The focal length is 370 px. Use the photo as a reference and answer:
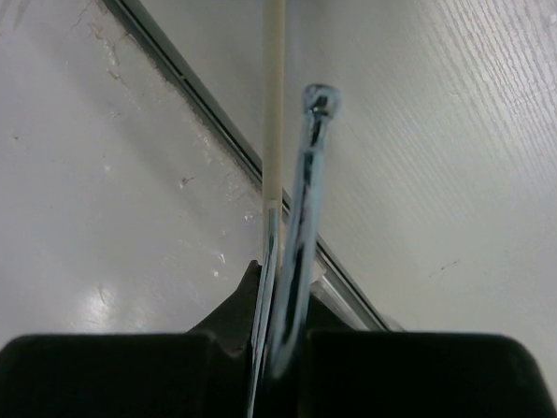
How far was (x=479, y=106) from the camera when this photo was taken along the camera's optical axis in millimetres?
199

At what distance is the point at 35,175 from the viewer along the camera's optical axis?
12.37 inches

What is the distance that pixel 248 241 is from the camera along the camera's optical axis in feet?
0.933

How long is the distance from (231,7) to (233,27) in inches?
0.42

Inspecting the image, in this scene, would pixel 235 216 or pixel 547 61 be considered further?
pixel 235 216

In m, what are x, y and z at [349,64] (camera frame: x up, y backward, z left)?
(0.081, -0.206, -0.040)

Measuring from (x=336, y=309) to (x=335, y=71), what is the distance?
0.186 metres

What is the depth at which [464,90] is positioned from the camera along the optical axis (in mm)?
197

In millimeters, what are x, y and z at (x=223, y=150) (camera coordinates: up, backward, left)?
(40, -253, 38)

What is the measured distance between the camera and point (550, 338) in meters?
0.262

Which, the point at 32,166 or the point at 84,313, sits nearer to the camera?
the point at 32,166

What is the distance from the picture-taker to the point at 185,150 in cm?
25.9

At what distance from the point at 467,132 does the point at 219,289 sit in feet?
0.739

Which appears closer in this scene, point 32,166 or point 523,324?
point 523,324

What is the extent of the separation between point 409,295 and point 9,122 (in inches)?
13.50

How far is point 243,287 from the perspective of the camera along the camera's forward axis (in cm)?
11.0

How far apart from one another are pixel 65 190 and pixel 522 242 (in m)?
0.349

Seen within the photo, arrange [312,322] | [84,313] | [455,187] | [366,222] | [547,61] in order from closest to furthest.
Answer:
1. [312,322]
2. [547,61]
3. [455,187]
4. [366,222]
5. [84,313]

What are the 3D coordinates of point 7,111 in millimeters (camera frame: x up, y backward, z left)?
(77, -286, 214)

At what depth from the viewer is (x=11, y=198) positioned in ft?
1.117

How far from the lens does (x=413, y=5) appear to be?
0.184 meters

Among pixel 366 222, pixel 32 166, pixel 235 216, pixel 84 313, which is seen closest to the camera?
pixel 366 222

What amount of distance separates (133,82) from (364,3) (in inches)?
6.01
